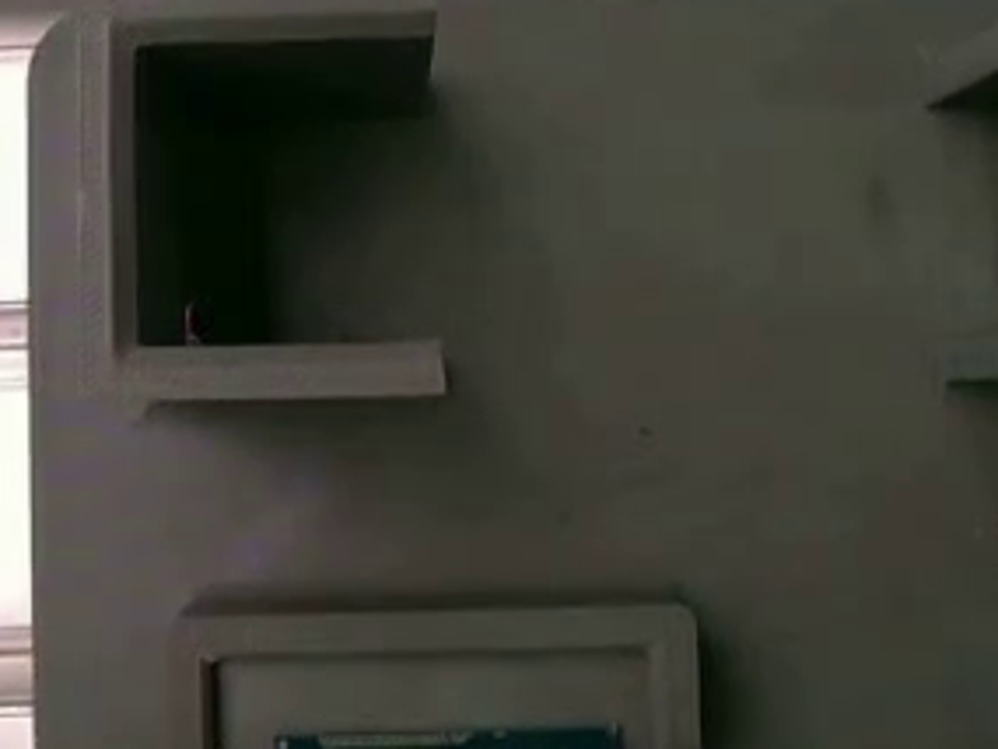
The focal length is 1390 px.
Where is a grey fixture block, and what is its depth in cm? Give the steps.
Position in the image: (260, 673)
Endpoints: (177, 691), (699, 680)
Size in the image = √((699 - 177)² + (691 - 680)²) = 522 px
Actual size ≈ 5.7 cm
Depth = focal length · actual size / size in the image = 1390 · 5.7 / 522 = 15.2 cm
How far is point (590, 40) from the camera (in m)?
0.168
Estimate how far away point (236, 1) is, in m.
0.129
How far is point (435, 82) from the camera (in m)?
0.168
